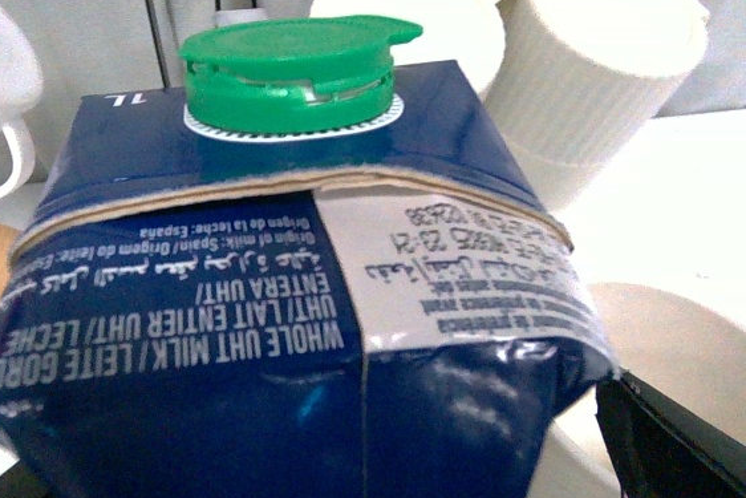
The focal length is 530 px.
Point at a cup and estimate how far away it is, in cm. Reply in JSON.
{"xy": [605, 37], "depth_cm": 19.5}
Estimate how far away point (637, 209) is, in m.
0.375
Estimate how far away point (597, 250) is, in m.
0.344
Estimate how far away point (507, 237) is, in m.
0.066
